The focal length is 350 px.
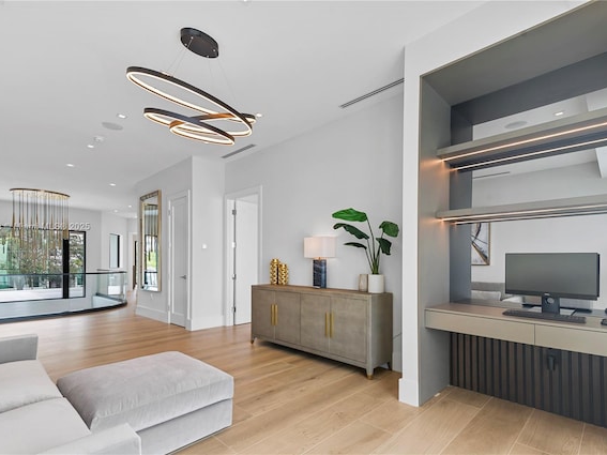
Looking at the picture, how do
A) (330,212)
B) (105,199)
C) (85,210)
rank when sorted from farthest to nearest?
(85,210), (105,199), (330,212)

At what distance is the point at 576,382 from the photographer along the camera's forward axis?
269 cm

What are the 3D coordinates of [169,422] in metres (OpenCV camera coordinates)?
(-0.83, 1.21, 2.16)

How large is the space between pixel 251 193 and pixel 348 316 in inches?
119

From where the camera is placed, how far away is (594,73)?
2.77m

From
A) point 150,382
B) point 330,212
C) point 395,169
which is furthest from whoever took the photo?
point 330,212

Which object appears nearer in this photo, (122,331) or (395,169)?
(395,169)

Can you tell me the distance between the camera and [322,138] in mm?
4816

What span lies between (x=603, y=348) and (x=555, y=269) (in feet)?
2.29

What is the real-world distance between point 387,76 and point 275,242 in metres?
2.89

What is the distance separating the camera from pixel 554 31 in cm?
248

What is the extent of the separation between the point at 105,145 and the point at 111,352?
3.22 m

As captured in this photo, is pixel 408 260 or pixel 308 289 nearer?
pixel 408 260

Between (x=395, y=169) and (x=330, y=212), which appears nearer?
(x=395, y=169)

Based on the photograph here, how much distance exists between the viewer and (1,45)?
2.92 meters

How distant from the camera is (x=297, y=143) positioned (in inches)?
205

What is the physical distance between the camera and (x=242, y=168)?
6179mm

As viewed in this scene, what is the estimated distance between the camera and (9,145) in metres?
5.47

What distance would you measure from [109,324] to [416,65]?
6.59 m

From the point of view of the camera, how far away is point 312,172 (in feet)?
16.2

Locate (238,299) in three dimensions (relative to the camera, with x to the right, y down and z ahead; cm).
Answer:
(-120, 131, 638)

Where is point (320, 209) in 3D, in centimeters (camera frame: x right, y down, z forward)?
(23, -25, 479)

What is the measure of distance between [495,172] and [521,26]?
130 centimetres
